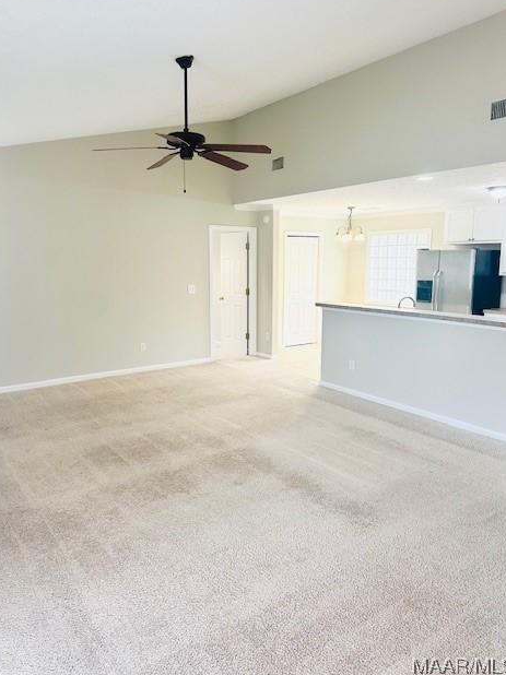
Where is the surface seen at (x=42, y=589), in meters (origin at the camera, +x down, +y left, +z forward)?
(1.24, 1.04, 2.35)

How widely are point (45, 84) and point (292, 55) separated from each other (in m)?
2.10

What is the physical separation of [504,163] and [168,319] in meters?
4.67

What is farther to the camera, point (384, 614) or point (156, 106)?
point (156, 106)

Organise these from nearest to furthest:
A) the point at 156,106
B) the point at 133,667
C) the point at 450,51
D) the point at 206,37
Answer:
the point at 133,667 → the point at 206,37 → the point at 450,51 → the point at 156,106

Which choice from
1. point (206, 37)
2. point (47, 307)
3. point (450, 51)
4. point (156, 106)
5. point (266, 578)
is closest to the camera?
point (266, 578)

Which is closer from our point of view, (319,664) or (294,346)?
(319,664)

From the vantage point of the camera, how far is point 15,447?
4.14 metres

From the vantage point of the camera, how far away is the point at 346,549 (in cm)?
267

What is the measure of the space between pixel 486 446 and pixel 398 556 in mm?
2006

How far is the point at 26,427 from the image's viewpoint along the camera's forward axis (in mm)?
4621

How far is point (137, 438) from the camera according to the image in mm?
4345

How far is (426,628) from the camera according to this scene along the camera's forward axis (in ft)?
6.85

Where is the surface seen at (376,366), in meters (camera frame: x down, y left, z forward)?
(0.33, -1.41, 5.41)

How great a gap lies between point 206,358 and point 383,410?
3.23 m

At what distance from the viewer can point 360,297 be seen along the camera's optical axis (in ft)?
30.1

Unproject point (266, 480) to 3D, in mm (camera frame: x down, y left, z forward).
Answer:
(1052, -97, 3511)

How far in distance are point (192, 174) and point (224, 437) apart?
4222 millimetres

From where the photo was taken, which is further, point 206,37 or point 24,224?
point 24,224

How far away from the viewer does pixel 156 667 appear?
189cm

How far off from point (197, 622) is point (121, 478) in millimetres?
1600

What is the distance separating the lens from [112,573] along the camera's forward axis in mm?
2468

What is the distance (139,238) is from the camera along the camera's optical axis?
6.54m
